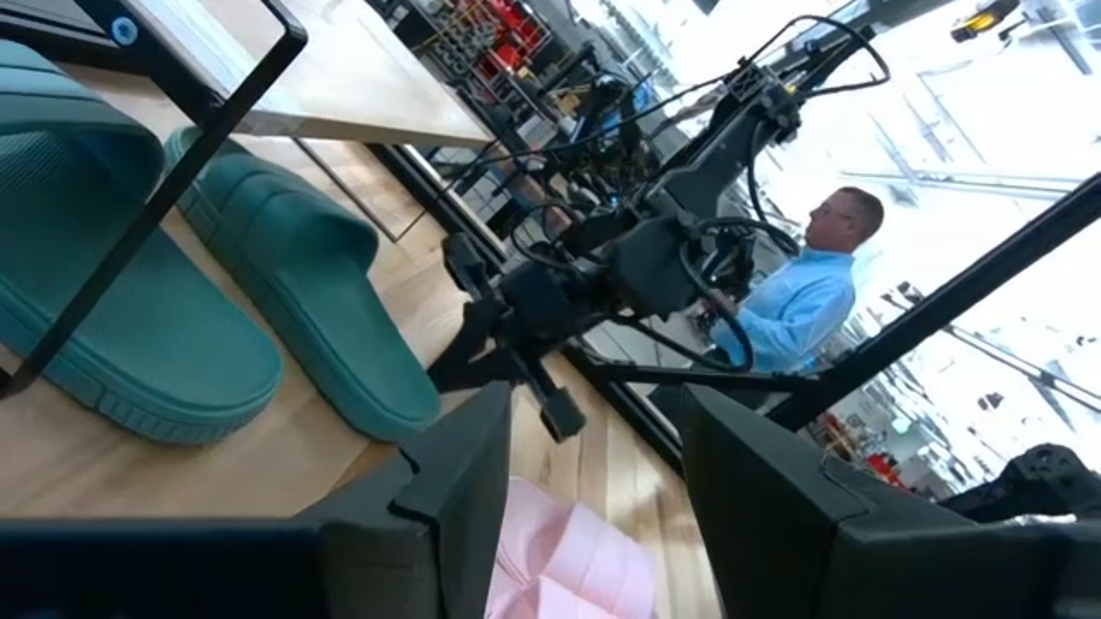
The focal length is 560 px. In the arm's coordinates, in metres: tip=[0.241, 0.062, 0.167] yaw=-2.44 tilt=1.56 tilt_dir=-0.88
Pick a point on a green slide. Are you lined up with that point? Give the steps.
Green slide: pixel (166, 361)
Going straight down, the gripper lands: below the picture
Gap right in the picture ~ -0.086 m
Gap up in the picture ~ 0.108 m
Picture right, in the arm's axes = (cos(yaw), sin(yaw)) = (cos(-2.44), sin(-2.44)) = (-0.764, -0.645)
Picture up, in the arm's axes = (-sin(yaw), cos(yaw)) = (0.645, -0.764)
Move = gap right * picture right + gap up * picture up = -0.086 * (-0.764, -0.645) + 0.108 * (0.645, -0.764) = (0.135, -0.027) m
Target = tip + move = (0.241, 0.062) + (0.135, -0.027) = (0.376, 0.035) m
Length of the move = sqrt(0.135**2 + (-0.027)**2) = 0.138 m
Lined up (within 0.02 m)? 0.138 >= 0.02, so no
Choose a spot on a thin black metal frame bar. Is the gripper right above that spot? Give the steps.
Thin black metal frame bar: pixel (215, 114)
Going straight down, the gripper lands: below the picture
Gap right in the picture ~ -0.117 m
Gap up in the picture ~ 0.080 m
Picture right, in the arm's axes = (cos(yaw), sin(yaw)) = (cos(-2.44), sin(-2.44)) = (-0.764, -0.645)
Picture up, in the arm's axes = (-sin(yaw), cos(yaw)) = (0.645, -0.764)
Move = gap right * picture right + gap up * picture up = -0.117 * (-0.764, -0.645) + 0.080 * (0.645, -0.764) = (0.141, 0.014) m
Target = tip + move = (0.241, 0.062) + (0.141, 0.014) = (0.382, 0.076) m
Length of the move = sqrt(0.141**2 + 0.014**2) = 0.142 m
Lined up (within 0.02 m)? 0.142 >= 0.02, so no
